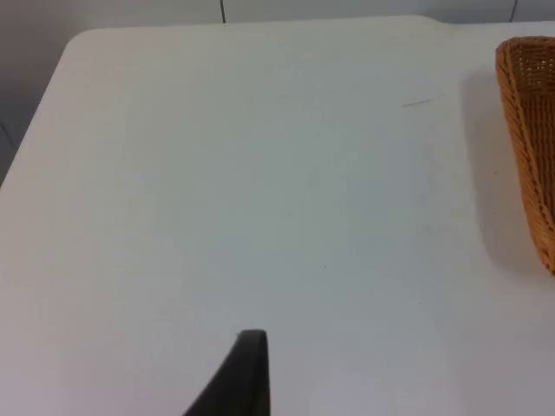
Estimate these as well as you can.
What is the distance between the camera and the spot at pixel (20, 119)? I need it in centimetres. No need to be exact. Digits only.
94
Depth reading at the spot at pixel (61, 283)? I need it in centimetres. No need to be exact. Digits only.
49
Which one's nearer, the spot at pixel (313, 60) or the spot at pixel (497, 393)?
spot at pixel (497, 393)
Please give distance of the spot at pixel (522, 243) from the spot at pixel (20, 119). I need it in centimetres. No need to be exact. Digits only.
84
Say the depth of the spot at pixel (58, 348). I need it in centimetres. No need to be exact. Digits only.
44
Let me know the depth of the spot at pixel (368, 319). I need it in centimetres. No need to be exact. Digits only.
45
